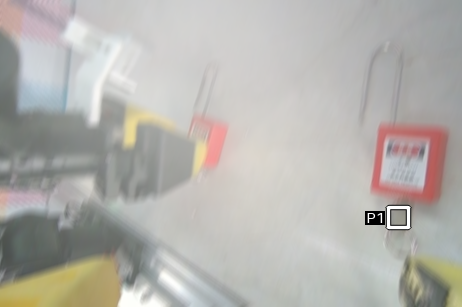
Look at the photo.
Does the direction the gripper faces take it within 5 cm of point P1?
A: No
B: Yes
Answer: A
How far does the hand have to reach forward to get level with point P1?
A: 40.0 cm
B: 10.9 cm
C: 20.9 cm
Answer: B
